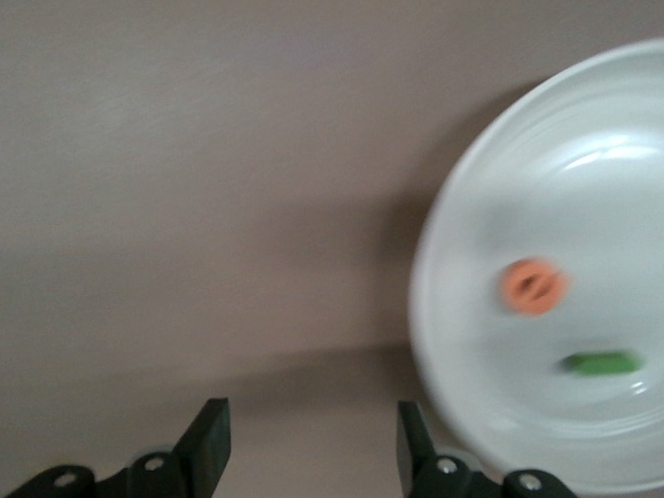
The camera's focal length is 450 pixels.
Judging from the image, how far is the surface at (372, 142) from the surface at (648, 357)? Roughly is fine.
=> 17 cm
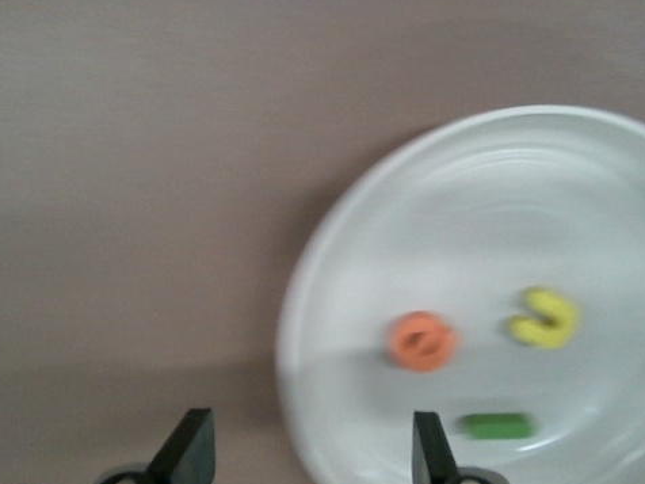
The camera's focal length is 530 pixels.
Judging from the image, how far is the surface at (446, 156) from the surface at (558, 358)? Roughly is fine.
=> 11 cm
